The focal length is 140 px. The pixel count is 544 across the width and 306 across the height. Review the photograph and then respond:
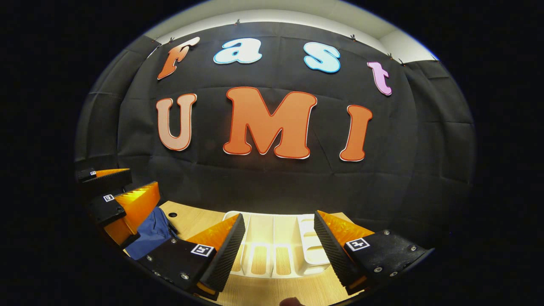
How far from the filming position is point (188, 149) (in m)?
0.565

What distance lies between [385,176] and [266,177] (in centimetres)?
77.8

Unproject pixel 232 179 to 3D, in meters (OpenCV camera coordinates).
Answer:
(-0.190, 0.117, 0.611)

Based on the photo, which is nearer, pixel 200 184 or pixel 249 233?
pixel 249 233

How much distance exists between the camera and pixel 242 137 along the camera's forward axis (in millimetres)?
561

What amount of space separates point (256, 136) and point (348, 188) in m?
0.579

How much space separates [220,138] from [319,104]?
47.2cm

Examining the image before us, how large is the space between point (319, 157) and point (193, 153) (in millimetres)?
596

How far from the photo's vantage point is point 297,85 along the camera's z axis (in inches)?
20.69

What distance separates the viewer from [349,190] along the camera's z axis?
660mm

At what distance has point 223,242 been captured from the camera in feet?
0.290

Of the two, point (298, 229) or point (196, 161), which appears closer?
point (298, 229)

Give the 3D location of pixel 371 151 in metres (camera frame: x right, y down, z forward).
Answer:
(0.550, -0.032, 0.618)

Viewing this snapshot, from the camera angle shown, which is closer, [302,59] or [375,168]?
[302,59]

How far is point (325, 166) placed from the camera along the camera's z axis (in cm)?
61.7

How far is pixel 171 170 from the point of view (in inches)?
23.57

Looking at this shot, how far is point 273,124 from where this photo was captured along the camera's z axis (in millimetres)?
555

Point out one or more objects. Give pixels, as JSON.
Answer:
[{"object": "white slotted plastic bookshelf", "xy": [273, 231]}]
